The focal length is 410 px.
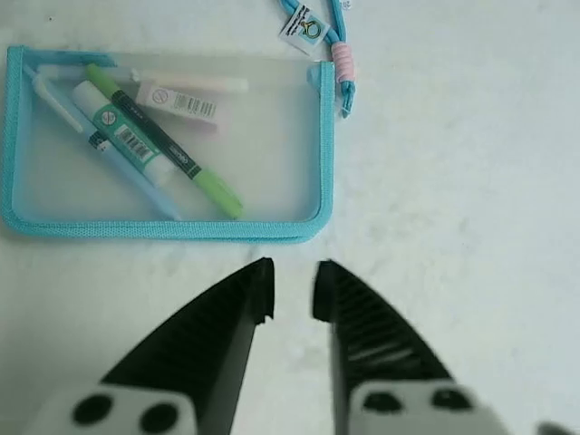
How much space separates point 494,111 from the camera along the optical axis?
33.9 centimetres

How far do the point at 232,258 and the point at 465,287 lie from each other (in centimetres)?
17.8

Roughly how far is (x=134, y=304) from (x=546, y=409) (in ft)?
1.026

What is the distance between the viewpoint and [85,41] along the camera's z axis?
0.294 meters

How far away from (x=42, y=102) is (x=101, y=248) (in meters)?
0.113

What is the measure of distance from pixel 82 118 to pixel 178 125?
0.065m

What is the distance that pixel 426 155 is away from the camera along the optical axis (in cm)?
32.4

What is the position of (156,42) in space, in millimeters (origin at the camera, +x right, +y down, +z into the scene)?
(-105, -130, 303)

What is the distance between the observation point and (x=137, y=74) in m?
0.297

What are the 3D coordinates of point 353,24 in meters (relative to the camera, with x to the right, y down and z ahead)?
(0.045, -0.156, 0.330)

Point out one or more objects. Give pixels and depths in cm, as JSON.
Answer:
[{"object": "green pen", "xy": [171, 149], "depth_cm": 29.0}, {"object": "glue stick", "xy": [119, 131], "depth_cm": 28.7}, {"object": "white eraser", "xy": [187, 101], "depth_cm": 30.0}]

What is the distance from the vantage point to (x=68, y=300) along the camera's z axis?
271 millimetres

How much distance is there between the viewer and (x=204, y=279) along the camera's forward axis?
28.7cm

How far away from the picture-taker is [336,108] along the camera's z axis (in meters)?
0.318

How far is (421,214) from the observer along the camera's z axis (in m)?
0.317
